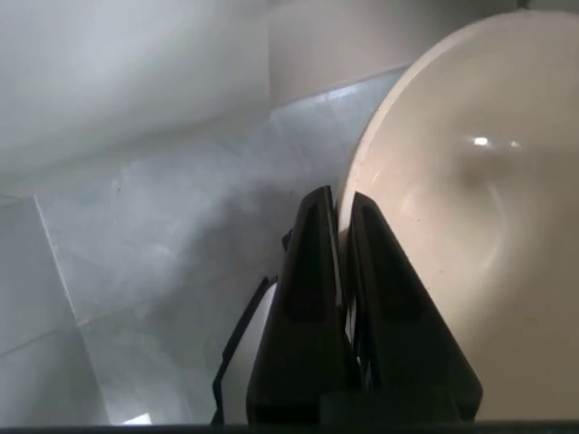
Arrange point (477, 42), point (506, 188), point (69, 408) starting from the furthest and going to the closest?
1. point (69, 408)
2. point (506, 188)
3. point (477, 42)

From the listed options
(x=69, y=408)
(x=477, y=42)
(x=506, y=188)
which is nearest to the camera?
(x=477, y=42)

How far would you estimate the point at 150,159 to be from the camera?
679 millimetres

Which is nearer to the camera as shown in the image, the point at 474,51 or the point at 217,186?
the point at 474,51

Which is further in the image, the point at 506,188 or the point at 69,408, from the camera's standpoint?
the point at 69,408

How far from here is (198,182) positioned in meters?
0.703

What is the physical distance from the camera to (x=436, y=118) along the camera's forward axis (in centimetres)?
14.4

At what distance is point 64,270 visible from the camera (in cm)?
68.4

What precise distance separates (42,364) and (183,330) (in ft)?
0.727

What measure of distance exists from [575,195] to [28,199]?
743 millimetres

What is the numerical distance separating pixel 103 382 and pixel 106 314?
0.418ft

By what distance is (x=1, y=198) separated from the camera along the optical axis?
568 millimetres

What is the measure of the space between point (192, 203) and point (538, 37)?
0.638m

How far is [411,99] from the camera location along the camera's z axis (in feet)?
0.419

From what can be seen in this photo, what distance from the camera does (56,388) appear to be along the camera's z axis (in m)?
0.576

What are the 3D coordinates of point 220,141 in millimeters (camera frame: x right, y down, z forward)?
(-123, -133, 704)

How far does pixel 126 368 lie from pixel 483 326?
71.2 centimetres

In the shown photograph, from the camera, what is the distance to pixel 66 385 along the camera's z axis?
60.5 centimetres

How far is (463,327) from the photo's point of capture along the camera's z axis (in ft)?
0.527

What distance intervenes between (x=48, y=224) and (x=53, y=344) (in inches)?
7.92

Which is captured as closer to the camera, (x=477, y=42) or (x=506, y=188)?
(x=477, y=42)

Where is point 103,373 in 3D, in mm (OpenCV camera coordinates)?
(-335, 281, 712)

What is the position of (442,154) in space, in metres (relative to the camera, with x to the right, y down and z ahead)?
(0.061, -0.025, 0.155)
